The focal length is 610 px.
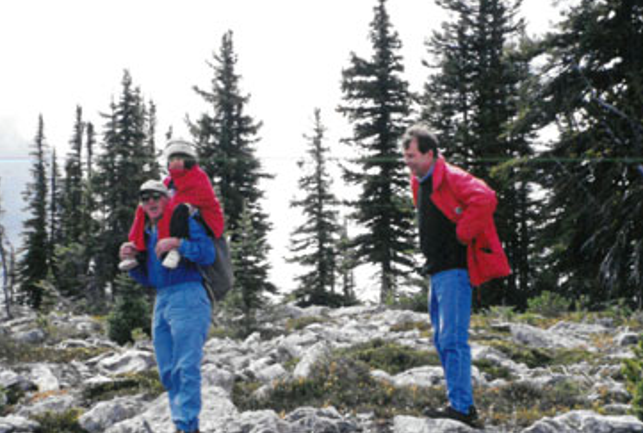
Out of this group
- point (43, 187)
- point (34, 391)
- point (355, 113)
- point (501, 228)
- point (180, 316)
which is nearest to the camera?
point (180, 316)

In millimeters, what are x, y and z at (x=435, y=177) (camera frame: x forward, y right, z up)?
(5364, 970, 327)

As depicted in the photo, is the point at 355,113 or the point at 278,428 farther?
the point at 355,113

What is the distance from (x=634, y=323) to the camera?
12.1 m

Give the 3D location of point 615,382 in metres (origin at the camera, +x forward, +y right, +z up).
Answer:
(7.49, 3.54, -2.02)

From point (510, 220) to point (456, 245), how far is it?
17.6 meters

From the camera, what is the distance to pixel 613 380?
24.9 feet

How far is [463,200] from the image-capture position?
5241 millimetres

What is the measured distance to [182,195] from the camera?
17.5ft

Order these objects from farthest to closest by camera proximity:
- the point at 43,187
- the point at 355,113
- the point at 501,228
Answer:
the point at 43,187 > the point at 355,113 > the point at 501,228

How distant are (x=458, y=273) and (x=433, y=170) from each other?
92 cm

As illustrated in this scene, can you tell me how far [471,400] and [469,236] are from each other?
5.12 ft

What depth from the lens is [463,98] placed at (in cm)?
2606

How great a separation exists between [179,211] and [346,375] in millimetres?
3325

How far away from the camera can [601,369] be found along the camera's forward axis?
8159 mm

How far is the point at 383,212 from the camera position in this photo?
25.7m

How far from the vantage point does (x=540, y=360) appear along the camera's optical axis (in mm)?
9099

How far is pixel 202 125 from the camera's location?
31.3 metres

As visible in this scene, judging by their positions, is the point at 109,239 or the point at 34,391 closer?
the point at 34,391

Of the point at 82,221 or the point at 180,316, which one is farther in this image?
the point at 82,221

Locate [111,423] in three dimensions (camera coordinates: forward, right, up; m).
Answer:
(6.46, -2.34, -2.30)

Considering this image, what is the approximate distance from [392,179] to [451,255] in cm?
2097

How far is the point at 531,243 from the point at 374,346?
413 inches
